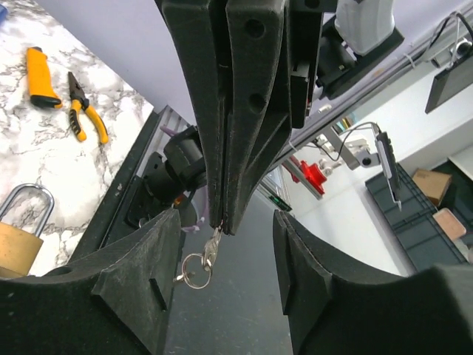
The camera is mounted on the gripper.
Which way to the brass padlock from the tool tip, left or right?
1. left
2. right
1

I'd like the distance from the camera to the brass padlock.
1. 291mm
2. 610mm
3. 1281mm
1

